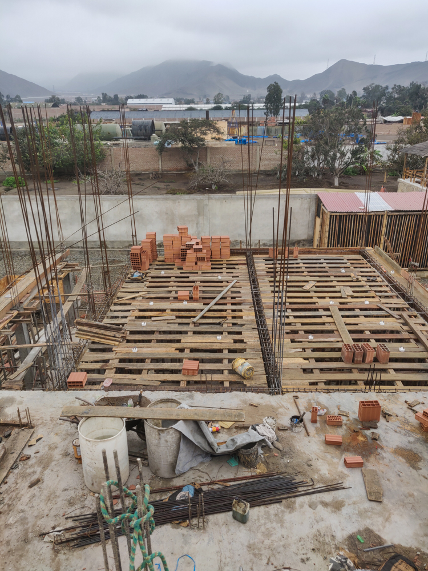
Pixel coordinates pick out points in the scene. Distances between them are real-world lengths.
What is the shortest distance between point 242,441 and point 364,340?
4.38 meters

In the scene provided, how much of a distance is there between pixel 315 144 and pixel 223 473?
23.5 m

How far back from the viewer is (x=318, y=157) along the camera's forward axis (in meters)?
24.8

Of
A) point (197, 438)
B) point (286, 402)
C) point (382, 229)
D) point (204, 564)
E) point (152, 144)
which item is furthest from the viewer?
point (152, 144)

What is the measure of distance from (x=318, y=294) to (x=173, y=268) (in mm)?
4099

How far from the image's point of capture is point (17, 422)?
5.34 m

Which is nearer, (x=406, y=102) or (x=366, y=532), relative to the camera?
(x=366, y=532)

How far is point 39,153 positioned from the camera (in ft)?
83.0

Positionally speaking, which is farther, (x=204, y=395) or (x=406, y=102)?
(x=406, y=102)

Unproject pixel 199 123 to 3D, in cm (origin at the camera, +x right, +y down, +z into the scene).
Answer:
(-98, -1091, 2647)

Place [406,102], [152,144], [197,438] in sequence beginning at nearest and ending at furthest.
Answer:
[197,438] < [152,144] < [406,102]

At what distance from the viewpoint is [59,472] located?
15.3 ft

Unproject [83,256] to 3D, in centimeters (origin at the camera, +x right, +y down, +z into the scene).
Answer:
(-580, -131, 1753)

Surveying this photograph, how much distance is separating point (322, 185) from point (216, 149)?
319 inches

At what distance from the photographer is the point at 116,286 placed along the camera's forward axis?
1014 cm

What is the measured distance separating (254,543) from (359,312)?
6.21m

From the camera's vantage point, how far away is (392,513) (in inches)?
164

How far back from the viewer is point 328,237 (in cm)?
1455

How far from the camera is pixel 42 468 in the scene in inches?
185

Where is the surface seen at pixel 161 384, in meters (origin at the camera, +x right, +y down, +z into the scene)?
(-0.91, 1.72, 6.84)

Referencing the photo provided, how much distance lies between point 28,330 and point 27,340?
0.40 m

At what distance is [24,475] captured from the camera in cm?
463
